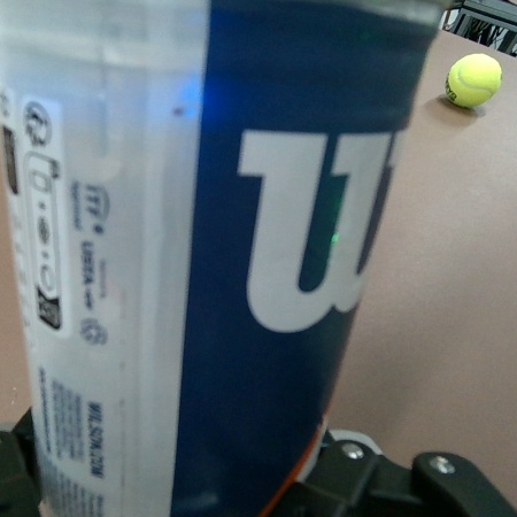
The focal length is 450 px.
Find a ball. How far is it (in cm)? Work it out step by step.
Position in the image: (473, 77)
Edge pixels: (456, 63), (490, 97)
Span in the image = sqrt((490 - 456)^2 + (97 - 63)^2) = 48 px
Physical span: about 6.6 cm
Depth = focal length * physical span / span in the image = 450 * 6.6 / 48 = 61.9 cm
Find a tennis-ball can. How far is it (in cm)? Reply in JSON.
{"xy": [203, 121], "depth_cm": 5.7}
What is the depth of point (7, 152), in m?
0.07
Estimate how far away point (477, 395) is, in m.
0.27
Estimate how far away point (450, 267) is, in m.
0.36
